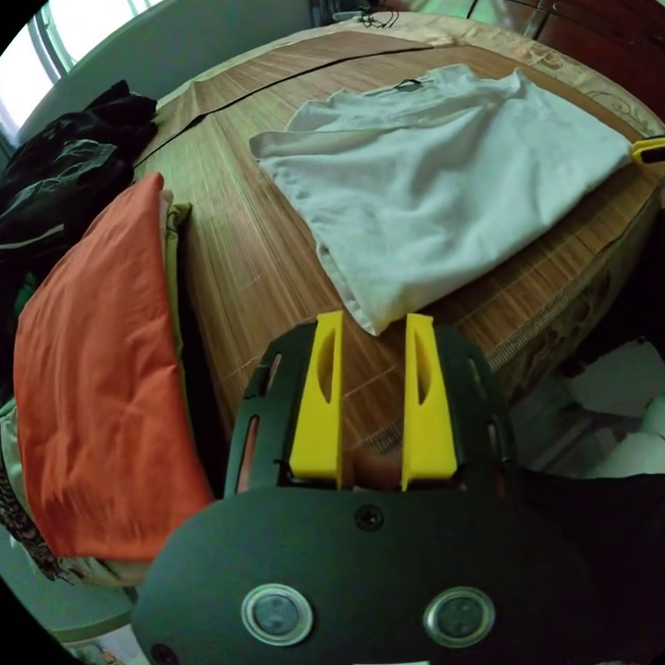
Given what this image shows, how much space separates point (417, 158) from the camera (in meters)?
0.272

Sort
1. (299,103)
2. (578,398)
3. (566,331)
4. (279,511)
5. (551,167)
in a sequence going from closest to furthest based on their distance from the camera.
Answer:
(279,511)
(566,331)
(551,167)
(299,103)
(578,398)

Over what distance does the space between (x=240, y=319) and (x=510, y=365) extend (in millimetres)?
274

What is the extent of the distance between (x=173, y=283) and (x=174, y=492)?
0.217 meters

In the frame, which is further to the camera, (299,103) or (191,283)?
(299,103)

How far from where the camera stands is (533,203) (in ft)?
0.734

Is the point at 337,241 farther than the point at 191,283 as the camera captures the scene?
No

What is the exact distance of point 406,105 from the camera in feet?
1.139

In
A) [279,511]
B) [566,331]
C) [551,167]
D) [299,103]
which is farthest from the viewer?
[299,103]

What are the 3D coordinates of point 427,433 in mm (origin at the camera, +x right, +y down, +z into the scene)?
(27, 30, 68)

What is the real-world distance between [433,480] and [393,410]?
5.55 inches

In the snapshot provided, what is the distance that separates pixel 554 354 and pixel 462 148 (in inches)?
12.34

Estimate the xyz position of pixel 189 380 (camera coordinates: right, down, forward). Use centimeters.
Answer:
(-15.0, 5.0, 24.3)

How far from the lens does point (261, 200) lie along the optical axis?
12.53 inches

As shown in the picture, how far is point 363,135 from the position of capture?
0.321m

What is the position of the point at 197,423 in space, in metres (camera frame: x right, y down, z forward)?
(-0.139, 0.092, 0.234)

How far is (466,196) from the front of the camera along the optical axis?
0.818 feet

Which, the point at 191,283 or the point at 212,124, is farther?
the point at 212,124

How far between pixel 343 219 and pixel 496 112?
1.381 feet

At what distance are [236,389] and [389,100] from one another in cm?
56.5

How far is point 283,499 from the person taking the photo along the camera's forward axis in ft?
0.172

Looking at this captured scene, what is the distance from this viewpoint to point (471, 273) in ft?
0.690

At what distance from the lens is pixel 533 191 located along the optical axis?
0.230 metres
